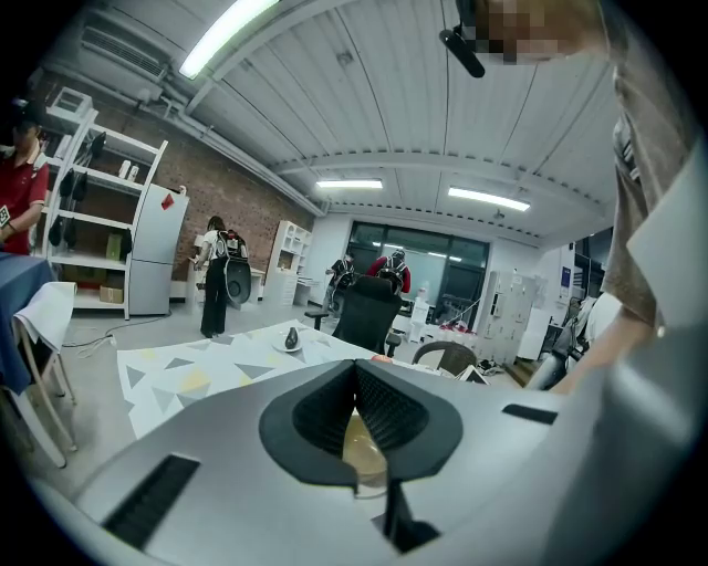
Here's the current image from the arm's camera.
What is the depth value of the spot at x=479, y=203?
[1] 2.51 m
[2] 1.69 m
[3] 5.57 m
[4] 3.74 m

[1]

From the camera's point of view, which is nearer: the spot at x=424, y=136 or the spot at x=290, y=213?
[1] the spot at x=424, y=136
[2] the spot at x=290, y=213

[1]

Depth comparison between the spot at x=418, y=163 and the spot at x=287, y=348: which is farther?
[1] the spot at x=418, y=163
[2] the spot at x=287, y=348

[1]

What distance separates the spot at x=439, y=247 from the camera?
[1] 2.10 m
[2] 0.67 m
[3] 1.19 m
[4] 3.72 m

[4]

Determine the distance from the spot at x=366, y=254 to the spot at x=290, y=213.
[1] 0.21 m
[2] 0.98 m
[3] 2.13 m
[4] 0.45 m

[3]

The spot at x=366, y=254: less than 10 m from camera?
[1] No
[2] Yes

[2]

How far is the spot at x=439, y=247 from the spot at x=424, y=136?
[1] 2.65 m
[2] 4.96 m

[1]

